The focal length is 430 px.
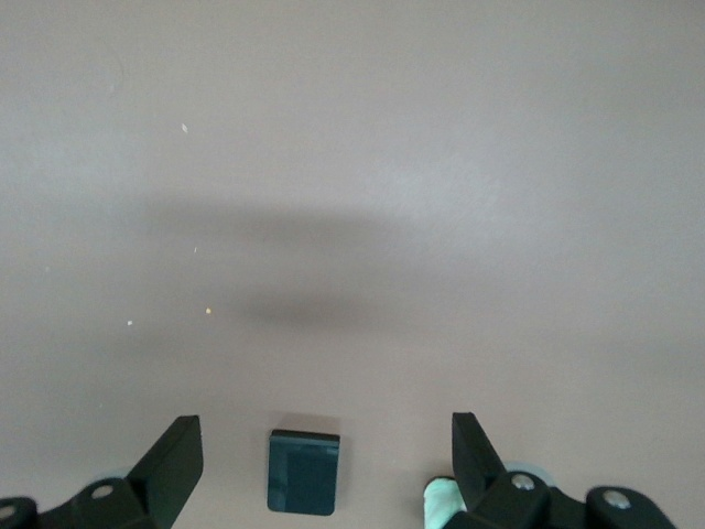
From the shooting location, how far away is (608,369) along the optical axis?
421 mm

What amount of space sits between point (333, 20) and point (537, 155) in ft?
0.74

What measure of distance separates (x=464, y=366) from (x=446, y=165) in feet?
0.65

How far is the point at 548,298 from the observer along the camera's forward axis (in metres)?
0.41

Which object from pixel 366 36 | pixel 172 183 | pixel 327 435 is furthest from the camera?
pixel 327 435

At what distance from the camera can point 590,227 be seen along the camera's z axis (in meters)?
0.40

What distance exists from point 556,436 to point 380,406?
18.3 cm

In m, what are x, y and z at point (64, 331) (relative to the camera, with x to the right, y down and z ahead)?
(-0.301, 0.067, 0.438)

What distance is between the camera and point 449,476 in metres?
0.44

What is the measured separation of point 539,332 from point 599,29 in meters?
0.28

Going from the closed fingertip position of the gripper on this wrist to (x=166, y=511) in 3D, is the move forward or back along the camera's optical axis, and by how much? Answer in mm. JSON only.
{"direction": "back", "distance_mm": 42}

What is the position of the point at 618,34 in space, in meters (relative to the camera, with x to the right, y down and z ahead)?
(0.236, -0.208, 0.379)

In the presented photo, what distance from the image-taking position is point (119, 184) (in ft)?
1.36

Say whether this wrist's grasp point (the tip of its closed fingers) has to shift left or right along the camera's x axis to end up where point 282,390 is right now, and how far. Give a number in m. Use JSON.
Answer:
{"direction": "left", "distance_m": 0.064}

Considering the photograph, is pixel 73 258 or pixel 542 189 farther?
pixel 73 258

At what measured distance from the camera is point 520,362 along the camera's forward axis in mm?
423

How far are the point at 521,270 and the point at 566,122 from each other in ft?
0.47

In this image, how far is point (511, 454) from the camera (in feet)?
1.43

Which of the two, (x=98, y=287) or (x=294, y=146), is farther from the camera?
(x=98, y=287)

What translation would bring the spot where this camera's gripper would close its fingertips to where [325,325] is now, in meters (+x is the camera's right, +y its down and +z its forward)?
(-0.019, 0.000, 0.263)

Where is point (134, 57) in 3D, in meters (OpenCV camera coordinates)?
(-0.208, -0.197, 0.399)

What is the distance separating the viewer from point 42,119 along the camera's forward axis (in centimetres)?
41.0

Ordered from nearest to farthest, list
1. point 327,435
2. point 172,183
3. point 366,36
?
1. point 366,36
2. point 172,183
3. point 327,435

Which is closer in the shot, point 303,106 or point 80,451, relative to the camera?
point 303,106

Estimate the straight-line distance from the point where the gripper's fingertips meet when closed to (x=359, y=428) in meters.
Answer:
0.30

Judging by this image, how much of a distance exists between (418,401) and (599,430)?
0.613 ft

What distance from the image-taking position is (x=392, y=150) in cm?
40.1
